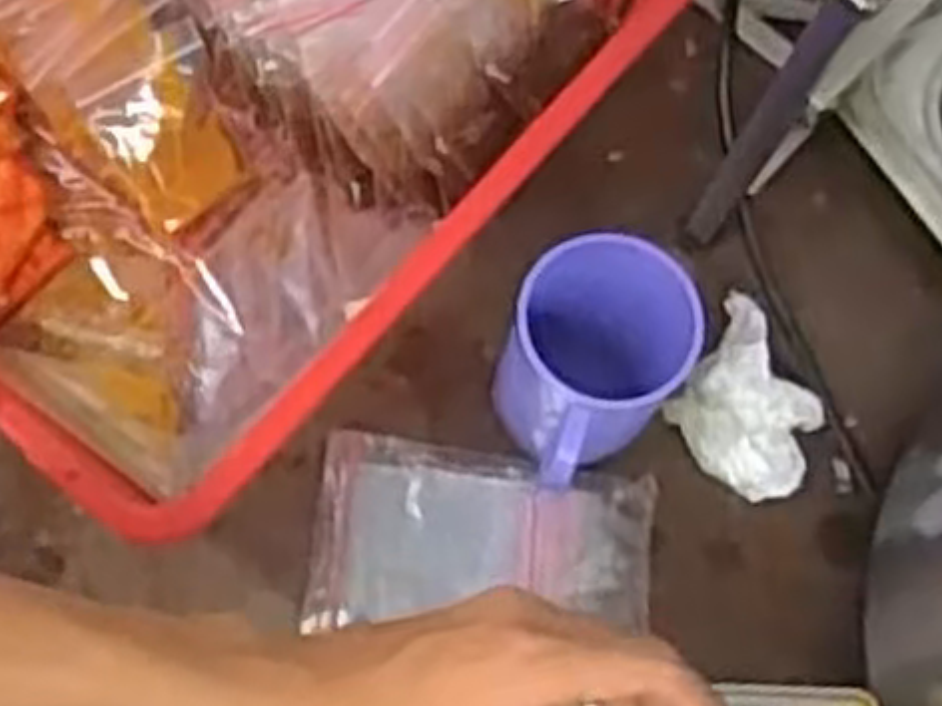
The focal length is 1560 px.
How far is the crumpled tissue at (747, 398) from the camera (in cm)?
72.7
